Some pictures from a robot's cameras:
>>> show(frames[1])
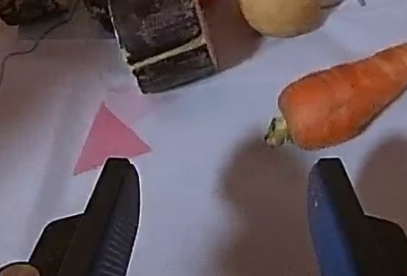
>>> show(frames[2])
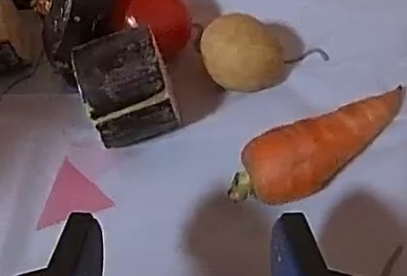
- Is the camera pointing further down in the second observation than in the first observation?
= no
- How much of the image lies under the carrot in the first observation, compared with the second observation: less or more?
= more
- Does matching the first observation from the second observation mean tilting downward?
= yes
